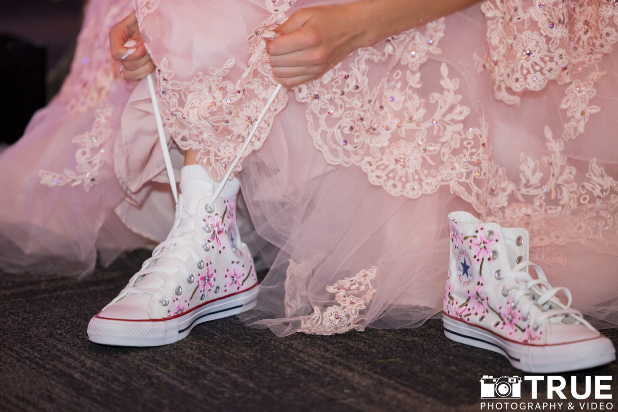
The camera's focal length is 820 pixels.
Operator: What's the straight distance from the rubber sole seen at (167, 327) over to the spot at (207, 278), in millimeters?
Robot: About 90 millimeters apart.
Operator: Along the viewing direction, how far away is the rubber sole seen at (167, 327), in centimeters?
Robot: Around 95.9 centimeters.
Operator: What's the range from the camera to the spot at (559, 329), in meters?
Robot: Somewhere near 0.870 meters.
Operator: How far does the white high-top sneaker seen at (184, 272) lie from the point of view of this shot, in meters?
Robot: About 0.989 meters from the camera.
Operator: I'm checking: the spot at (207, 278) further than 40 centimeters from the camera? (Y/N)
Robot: Y
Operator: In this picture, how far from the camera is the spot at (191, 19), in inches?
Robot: Roughly 39.4 inches from the viewpoint.
